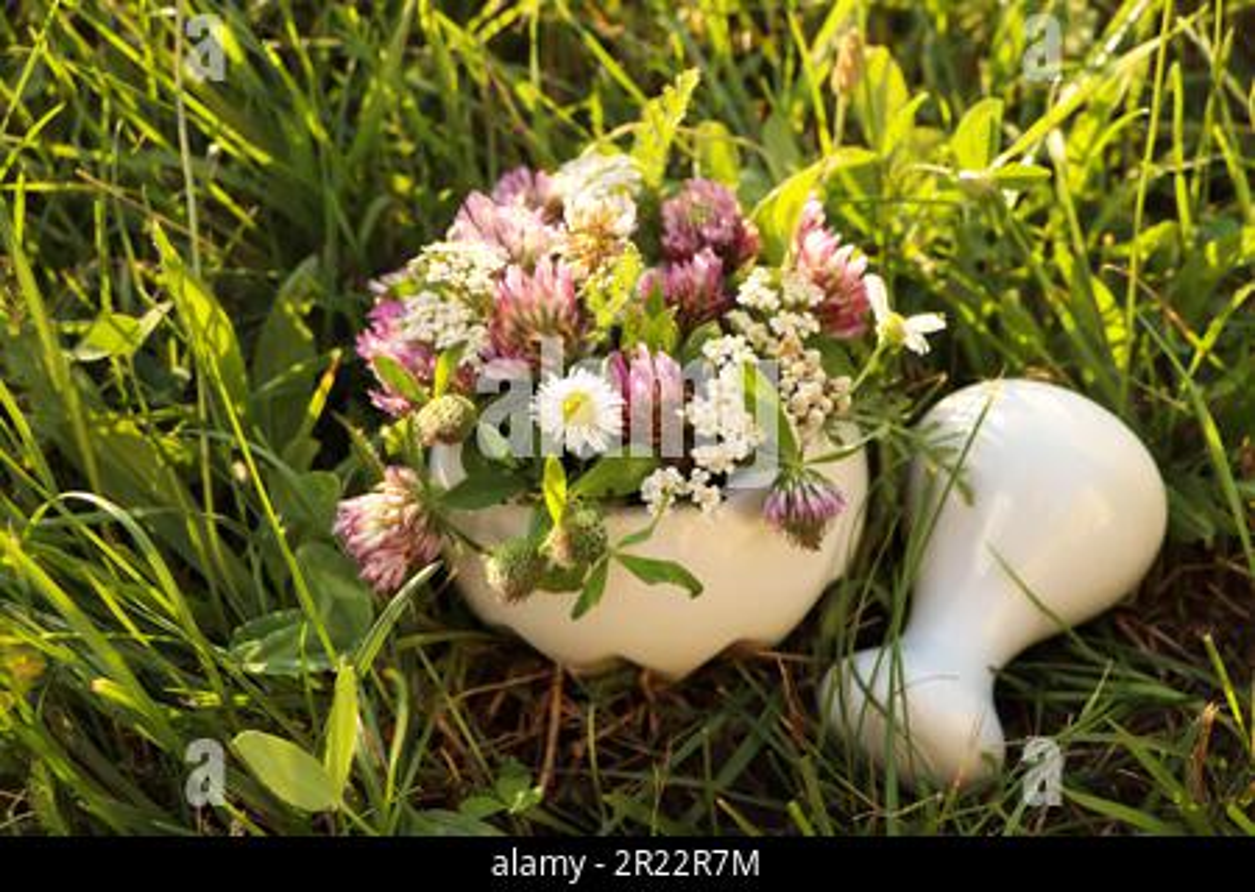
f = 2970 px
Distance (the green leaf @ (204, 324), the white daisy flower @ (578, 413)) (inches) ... 4.7
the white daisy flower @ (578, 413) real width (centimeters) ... 2.1
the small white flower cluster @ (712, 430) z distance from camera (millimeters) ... 698
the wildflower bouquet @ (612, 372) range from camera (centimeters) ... 70.4
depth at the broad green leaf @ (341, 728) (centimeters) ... 67.7
